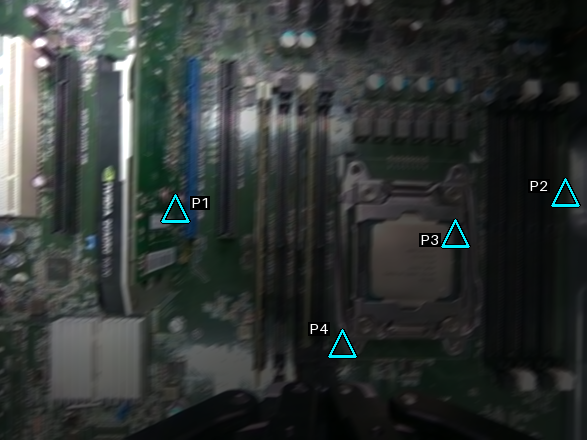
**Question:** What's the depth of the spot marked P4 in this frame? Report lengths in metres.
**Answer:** 0.193 meters.

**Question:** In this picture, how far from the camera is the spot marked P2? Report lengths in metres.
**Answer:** 0.200 meters.

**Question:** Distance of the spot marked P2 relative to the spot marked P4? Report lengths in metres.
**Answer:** 0.150 meters.

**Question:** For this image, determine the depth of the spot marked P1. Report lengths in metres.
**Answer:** 0.161 meters.

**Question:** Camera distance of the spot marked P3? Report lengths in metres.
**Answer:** 0.194 meters.

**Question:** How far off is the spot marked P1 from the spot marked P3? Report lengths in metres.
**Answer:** 0.143 meters.

